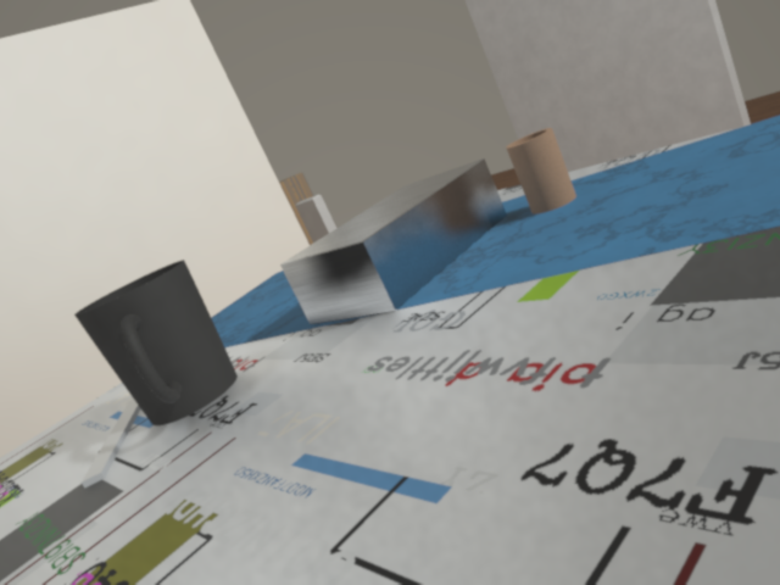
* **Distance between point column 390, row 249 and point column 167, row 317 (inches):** 7.0
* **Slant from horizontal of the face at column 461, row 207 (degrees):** 90
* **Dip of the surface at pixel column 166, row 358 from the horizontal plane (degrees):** 86
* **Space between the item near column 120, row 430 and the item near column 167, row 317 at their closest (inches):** 0.7
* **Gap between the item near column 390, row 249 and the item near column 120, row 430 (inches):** 6.6
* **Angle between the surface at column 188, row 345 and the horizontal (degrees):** 86
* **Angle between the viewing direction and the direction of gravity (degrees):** 75
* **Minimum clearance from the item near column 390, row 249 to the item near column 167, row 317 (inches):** 3.0
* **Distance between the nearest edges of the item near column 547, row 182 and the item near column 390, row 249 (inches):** 1.2
